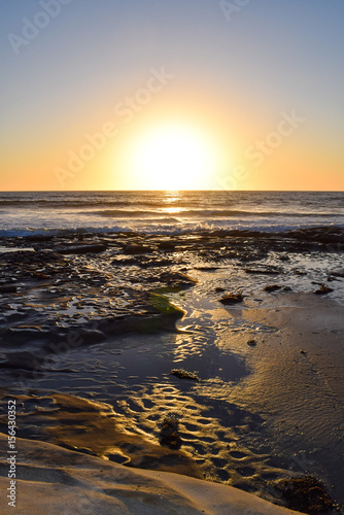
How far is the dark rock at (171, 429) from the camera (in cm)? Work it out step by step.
Endpoints: (169, 414), (174, 449)
Physical size ≈ 32.7 cm
Apparent size = √((174 − 169)² + (449 − 414)²) = 35 px
Focal length ≈ 350 px
Distance = focal length × physical size / apparent size = 350 × 32.7 / 35 = 327.0 cm
